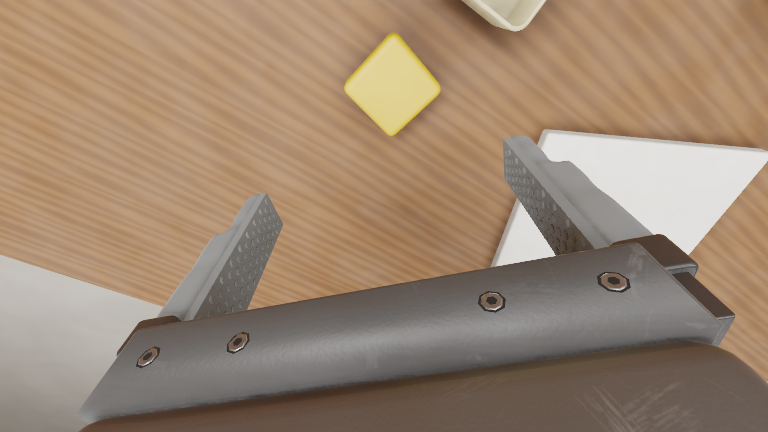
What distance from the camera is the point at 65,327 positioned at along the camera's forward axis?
171.3 cm

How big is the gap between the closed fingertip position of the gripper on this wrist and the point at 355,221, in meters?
0.21

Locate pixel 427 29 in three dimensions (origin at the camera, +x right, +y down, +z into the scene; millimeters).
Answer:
(34, -148, 254)

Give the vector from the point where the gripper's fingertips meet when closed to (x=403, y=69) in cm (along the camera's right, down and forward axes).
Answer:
(1.5, -10.0, 9.9)

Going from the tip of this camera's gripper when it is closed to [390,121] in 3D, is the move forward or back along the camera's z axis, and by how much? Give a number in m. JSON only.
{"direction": "forward", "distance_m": 0.122}

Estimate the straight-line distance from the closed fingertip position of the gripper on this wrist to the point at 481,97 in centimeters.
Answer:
18.2

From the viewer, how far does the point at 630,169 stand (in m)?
0.31

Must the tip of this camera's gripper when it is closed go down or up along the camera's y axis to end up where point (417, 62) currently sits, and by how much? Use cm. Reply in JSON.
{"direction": "up", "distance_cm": 10.5}

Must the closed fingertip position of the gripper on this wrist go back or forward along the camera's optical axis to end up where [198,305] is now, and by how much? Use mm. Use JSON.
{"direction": "back", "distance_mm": 54}

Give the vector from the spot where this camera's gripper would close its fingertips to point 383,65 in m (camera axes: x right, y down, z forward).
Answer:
(0.000, -0.102, 0.097)

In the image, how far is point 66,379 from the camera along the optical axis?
2.01 metres

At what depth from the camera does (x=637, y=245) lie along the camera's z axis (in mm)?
60

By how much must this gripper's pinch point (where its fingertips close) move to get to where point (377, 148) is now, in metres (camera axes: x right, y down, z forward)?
(-0.006, -0.051, 0.159)

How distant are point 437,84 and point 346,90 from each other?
0.243ft

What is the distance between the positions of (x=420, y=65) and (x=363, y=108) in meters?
0.06

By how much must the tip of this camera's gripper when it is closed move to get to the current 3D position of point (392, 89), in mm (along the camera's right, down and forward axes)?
(7, -88, 107)

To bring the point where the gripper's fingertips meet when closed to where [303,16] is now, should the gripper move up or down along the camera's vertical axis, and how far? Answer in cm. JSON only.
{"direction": "up", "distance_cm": 14.0}

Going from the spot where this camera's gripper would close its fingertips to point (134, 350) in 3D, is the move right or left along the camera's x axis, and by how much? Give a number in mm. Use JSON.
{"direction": "left", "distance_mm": 55}

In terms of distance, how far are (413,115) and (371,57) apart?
0.06 metres

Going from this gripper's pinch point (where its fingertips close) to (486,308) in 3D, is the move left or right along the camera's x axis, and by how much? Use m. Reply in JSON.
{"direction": "right", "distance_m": 0.018}
